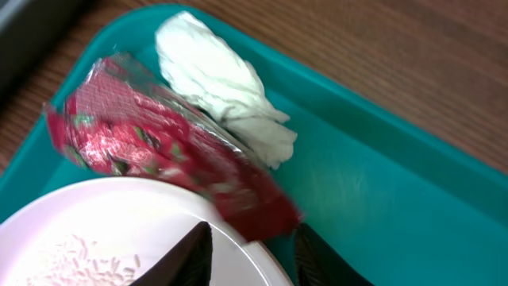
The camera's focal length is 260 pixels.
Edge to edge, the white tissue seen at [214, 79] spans 0.030 m.
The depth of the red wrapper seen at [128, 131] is 0.127 m.
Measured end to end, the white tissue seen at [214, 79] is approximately 0.084 m.
